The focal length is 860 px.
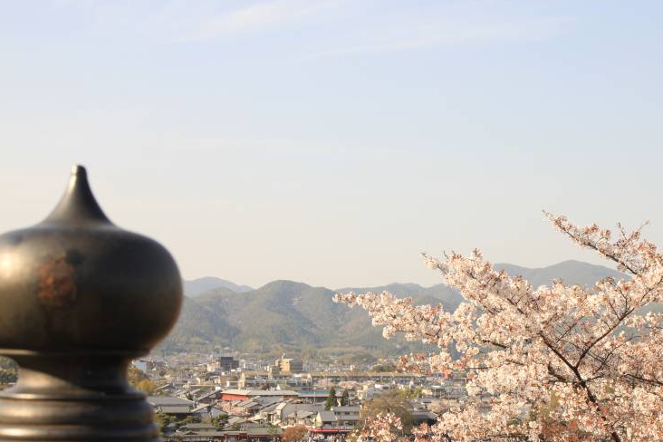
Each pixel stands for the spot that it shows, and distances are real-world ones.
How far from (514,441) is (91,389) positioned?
6319 mm

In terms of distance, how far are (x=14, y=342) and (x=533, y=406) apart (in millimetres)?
6149

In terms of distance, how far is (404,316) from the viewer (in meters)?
8.51

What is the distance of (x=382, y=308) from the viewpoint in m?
8.80

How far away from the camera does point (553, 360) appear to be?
7458mm

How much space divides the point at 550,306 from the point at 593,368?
77cm

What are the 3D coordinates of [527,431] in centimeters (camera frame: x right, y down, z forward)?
(177, 190, 767)

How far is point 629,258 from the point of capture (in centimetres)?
856

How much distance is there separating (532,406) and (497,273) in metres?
1.26

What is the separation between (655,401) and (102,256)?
20.4 ft

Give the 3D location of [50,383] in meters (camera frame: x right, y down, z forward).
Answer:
(-0.70, 0.41, 2.19)

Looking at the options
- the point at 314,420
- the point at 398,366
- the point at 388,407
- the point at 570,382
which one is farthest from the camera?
the point at 314,420

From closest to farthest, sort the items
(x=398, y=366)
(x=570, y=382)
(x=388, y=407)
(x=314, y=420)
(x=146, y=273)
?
(x=146, y=273) → (x=570, y=382) → (x=398, y=366) → (x=388, y=407) → (x=314, y=420)

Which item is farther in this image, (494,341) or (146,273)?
(494,341)

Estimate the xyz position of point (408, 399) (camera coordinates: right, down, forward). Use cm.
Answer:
(544, 1256, 6009)

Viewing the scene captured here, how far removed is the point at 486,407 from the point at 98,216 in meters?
6.64

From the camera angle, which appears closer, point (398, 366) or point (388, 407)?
point (398, 366)

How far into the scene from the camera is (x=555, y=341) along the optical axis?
7548 mm

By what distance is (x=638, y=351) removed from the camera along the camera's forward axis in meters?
8.15

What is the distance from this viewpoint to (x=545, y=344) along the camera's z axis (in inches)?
291

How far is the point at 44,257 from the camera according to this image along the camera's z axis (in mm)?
2075

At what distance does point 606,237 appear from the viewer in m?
8.81

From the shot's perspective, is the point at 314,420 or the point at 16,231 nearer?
the point at 16,231
